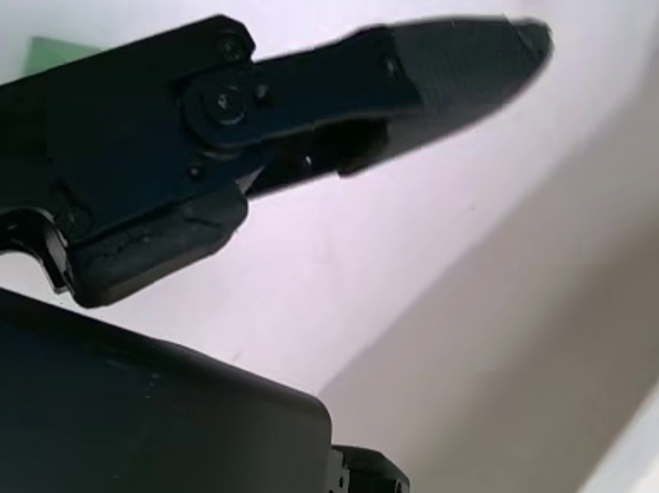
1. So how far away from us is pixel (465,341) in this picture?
~105.9 centimeters
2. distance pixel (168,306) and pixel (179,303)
~1.1 centimeters
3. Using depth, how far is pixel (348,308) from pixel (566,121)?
~38.2 centimeters
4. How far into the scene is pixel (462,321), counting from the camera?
~104.3 centimeters
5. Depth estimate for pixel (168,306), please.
~44.0 centimeters
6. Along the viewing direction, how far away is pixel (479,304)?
~106.4 centimeters
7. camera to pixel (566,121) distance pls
~83.5 centimeters
